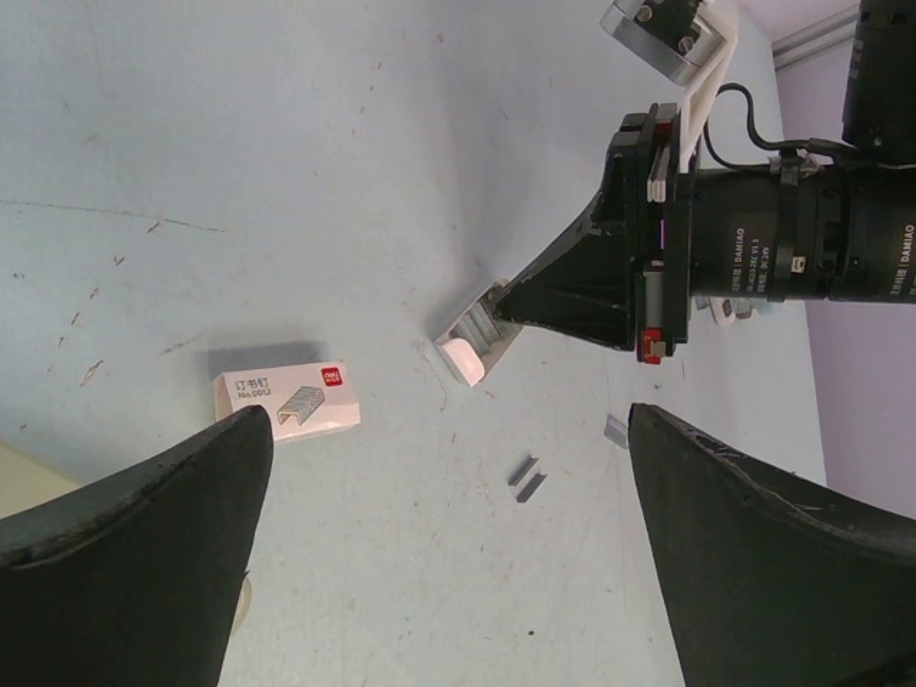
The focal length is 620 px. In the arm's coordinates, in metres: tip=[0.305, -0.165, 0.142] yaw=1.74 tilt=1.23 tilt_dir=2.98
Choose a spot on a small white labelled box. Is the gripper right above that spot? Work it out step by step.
Small white labelled box: pixel (302, 394)
Going straight down, the gripper lands at: (224, 443)
Gap right in the image ≈ 0.023 m
Gap up in the image ≈ 0.019 m
Image right, in the arm's axes = (cos(yaw), sin(yaw)) = (cos(1.74), sin(1.74)) = (-0.168, 0.986)
Image up, in the arm's axes = (-sin(yaw), cos(yaw)) = (-0.986, -0.168)
Move = gap right × image right + gap up × image up = 0.023 × (-0.168, 0.986) + 0.019 × (-0.986, -0.168) = (-0.023, 0.019) m
Target = tip + move = (0.305, -0.165) + (-0.023, 0.019) = (0.282, -0.146) m
Length of the move = √((-0.023)² + 0.019²) = 0.030 m
Lined up (within 0.02 m)? 0.030 ≥ 0.02, so no
